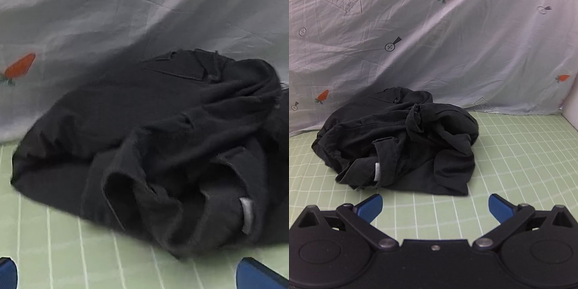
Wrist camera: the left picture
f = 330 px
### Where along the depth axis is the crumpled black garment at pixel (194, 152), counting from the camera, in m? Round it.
0.36 m

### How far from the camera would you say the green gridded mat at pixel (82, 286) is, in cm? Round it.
35 cm

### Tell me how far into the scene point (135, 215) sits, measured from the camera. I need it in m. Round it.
0.36 m

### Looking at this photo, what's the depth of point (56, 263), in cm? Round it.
37 cm

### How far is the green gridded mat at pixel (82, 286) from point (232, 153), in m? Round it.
0.23 m

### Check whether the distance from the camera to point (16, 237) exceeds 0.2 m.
Yep

